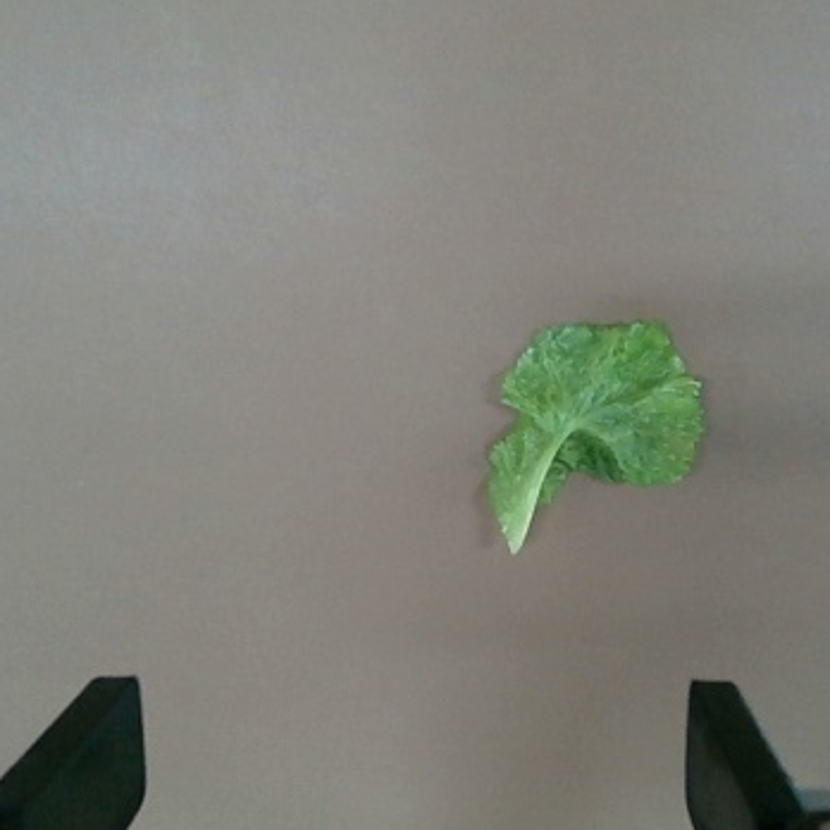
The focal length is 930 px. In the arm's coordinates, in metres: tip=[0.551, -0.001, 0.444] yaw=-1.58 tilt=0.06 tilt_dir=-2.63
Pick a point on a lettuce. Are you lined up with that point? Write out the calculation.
Lettuce: at (604, 399)
Spot straight below the gripper: (435, 381)
Offset right in the image: about 0.109 m
Offset up in the image: about -0.013 m
Image right, in the arm's axes = (cos(yaw), sin(yaw)) = (cos(-1.58), sin(-1.58)) = (-0.009, -1.000)
Image up, in the arm's axes = (-sin(yaw), cos(yaw)) = (1.000, -0.009)
Move = offset right * image right + offset up * image up = 0.109 * (-0.009, -1.000) + (-0.013) * (1.000, -0.009) = (-0.014, -0.109) m
Goal = tip + move = (0.551, -0.001) + (-0.014, -0.109) = (0.537, -0.110) m
Distance to move = sqrt((-0.014)^2 + (-0.109)^2) = 0.110 m
Lined up (within 0.02 m)? 0.110 >= 0.02, so no
